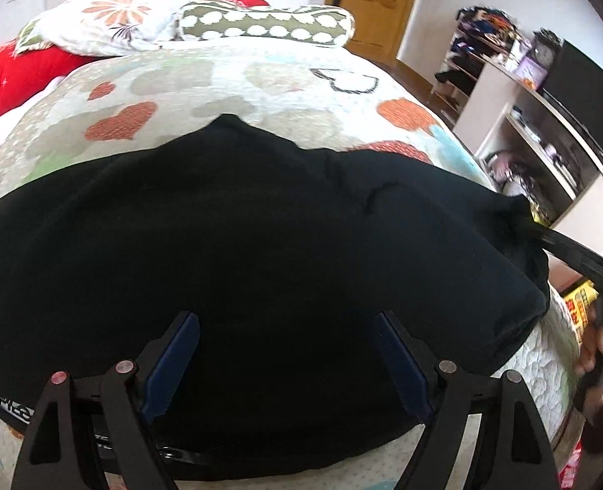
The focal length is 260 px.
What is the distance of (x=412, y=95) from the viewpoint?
1.848 m

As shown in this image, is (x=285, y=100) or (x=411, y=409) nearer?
(x=411, y=409)

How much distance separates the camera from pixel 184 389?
0.095 metres

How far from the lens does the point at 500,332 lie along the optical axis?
5.33 inches

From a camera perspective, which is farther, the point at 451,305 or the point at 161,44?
the point at 161,44

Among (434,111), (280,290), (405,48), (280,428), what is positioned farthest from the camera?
(405,48)

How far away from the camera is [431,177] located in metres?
0.194

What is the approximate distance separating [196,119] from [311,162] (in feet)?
0.453

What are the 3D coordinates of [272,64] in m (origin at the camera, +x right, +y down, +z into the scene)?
(-0.040, -0.274, 0.323)

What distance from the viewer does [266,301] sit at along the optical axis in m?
0.121

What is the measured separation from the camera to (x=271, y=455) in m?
0.087

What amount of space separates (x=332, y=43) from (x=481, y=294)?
60.6cm

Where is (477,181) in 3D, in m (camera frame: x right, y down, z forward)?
(0.221, -0.077, 0.261)

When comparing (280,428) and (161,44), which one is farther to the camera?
(161,44)

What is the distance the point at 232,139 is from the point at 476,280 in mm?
202

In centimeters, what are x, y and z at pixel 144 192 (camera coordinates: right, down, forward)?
(-9.7, -3.3, 13.7)

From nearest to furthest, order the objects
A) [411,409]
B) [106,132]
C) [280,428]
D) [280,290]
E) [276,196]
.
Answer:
[411,409] → [280,428] → [280,290] → [276,196] → [106,132]

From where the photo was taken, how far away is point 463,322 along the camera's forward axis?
0.445 ft

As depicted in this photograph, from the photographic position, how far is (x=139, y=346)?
0.315ft

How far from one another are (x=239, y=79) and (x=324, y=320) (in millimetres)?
320

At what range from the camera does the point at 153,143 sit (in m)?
0.196

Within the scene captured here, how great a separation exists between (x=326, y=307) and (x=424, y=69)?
2.921m

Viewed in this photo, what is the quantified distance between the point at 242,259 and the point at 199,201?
4.6cm
